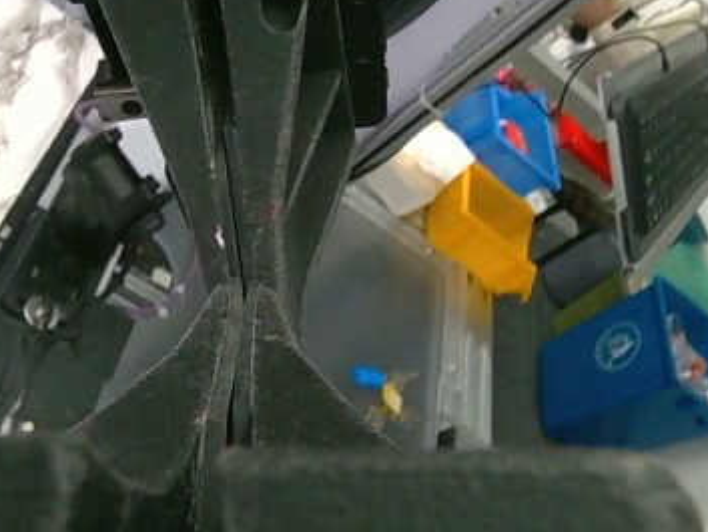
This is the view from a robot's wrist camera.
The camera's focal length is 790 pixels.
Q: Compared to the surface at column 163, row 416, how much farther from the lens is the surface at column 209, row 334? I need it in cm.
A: 3.0
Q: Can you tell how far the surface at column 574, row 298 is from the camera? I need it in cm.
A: 287.5
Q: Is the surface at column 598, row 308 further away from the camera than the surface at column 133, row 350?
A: yes
